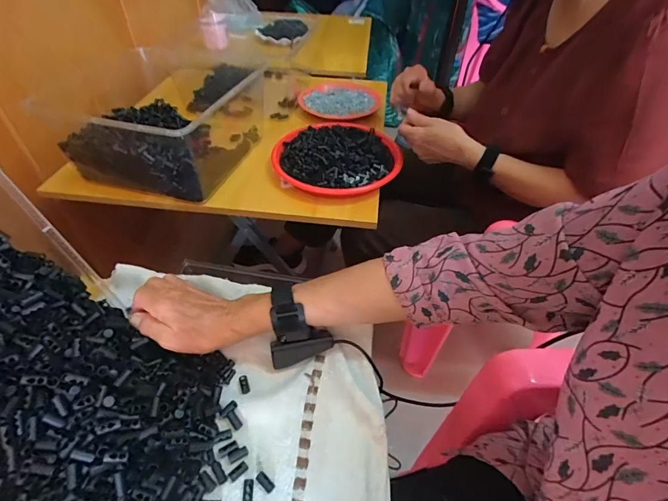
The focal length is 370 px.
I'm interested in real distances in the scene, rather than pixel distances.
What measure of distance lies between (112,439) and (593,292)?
399mm

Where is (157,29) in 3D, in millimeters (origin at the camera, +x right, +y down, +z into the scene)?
(-572, -717, 1195)

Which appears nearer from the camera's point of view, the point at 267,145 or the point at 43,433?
the point at 43,433

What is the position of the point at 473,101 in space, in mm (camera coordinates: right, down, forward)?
(272, -290, 717)

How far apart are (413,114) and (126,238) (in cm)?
71.0

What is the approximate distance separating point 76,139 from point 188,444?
0.53 m

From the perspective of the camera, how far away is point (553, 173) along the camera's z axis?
0.55 meters

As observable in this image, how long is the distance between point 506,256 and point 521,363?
0.22 metres

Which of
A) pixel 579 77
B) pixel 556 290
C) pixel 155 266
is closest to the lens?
pixel 556 290

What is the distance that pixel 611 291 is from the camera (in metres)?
0.23

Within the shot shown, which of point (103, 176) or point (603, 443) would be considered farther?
point (103, 176)

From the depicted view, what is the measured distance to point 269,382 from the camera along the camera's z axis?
40.5 cm

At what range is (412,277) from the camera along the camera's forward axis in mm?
357

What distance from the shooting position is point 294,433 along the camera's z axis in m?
0.37

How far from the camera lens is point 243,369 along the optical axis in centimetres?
41.9

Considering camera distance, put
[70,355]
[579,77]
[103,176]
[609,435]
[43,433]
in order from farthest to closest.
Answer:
[103,176]
[579,77]
[70,355]
[43,433]
[609,435]

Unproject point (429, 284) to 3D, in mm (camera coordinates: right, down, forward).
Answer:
(92, 33, 356)

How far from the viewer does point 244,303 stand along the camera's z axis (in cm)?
40.3

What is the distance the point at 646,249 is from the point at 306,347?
309mm

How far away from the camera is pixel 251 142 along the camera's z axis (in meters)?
0.76

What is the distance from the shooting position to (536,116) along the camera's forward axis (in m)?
0.60

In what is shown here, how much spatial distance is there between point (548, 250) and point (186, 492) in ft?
1.18

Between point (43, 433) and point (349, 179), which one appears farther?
point (349, 179)
